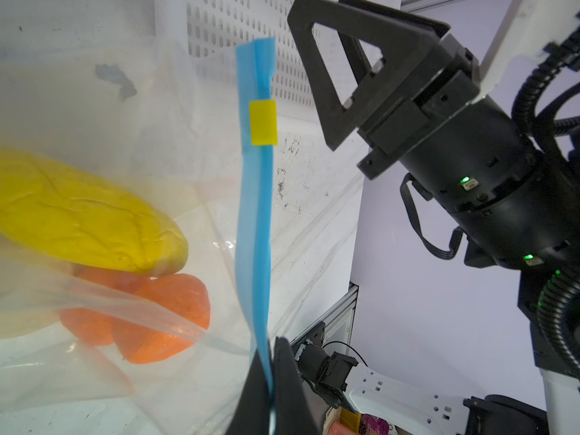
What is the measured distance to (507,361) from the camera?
613 millimetres

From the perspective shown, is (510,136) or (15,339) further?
(15,339)

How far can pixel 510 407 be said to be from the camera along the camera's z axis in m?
0.33

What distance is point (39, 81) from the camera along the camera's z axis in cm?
16.4

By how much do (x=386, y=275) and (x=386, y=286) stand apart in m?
0.03

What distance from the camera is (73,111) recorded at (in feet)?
0.60

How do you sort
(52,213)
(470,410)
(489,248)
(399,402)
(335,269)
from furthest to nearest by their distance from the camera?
(335,269), (399,402), (470,410), (489,248), (52,213)

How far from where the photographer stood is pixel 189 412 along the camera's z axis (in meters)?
0.35

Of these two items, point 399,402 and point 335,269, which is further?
point 335,269

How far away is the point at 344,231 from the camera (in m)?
0.65

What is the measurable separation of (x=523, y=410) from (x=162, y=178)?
1.608 feet

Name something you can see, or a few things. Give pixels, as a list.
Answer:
- blue zipper (252, 233)

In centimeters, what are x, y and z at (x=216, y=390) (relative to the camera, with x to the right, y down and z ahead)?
(-11.8, 25.8, 38.5)

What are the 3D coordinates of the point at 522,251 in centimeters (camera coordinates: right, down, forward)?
(13.8, 1.8, 15.5)

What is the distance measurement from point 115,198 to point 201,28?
19.6 centimetres

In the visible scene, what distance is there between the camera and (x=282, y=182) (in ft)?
1.34

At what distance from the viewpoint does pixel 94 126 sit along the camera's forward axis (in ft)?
0.64

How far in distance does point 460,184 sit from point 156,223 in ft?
0.64
